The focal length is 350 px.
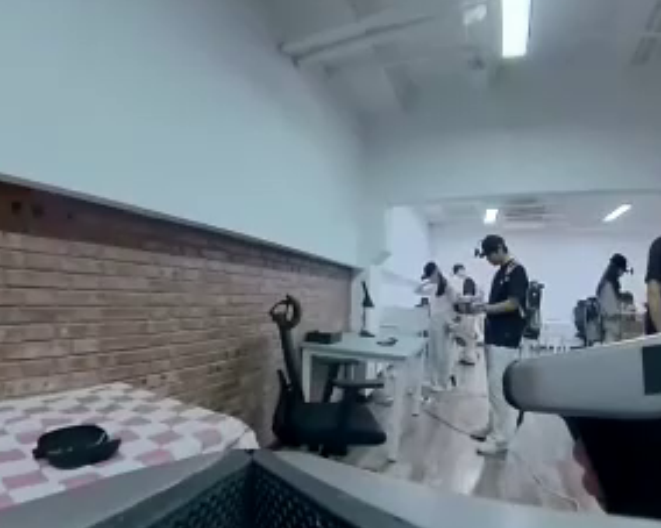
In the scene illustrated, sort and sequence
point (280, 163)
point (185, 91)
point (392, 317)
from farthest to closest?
point (392, 317) → point (280, 163) → point (185, 91)

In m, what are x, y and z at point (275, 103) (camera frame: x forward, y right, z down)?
(2.070, -0.309, -1.005)

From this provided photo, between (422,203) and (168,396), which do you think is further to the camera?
(422,203)

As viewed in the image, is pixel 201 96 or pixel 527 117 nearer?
pixel 201 96

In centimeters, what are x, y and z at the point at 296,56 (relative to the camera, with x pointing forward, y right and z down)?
(231.7, -18.7, -148.0)

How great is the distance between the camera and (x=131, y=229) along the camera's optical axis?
48.56 inches

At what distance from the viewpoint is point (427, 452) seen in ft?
7.947

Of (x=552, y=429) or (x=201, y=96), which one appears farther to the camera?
(x=552, y=429)

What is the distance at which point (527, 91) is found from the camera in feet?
10.313

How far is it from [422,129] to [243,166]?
2414mm

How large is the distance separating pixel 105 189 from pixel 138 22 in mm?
726

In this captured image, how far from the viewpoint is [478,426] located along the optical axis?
9.675 ft

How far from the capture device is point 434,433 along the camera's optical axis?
109.81 inches

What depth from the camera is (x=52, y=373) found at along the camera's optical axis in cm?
88.7

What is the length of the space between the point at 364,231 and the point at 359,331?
100.1 centimetres

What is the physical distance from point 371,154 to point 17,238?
3.367 m

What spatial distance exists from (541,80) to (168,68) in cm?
341.0

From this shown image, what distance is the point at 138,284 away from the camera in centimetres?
125.5

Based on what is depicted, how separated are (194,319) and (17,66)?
49.23 inches

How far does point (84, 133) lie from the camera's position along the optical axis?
35.78 inches

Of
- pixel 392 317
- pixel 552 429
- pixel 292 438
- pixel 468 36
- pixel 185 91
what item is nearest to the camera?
pixel 185 91

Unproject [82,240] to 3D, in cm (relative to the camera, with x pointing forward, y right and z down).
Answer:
(102.6, -85.5, -9.0)

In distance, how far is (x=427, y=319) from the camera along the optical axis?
4191 millimetres
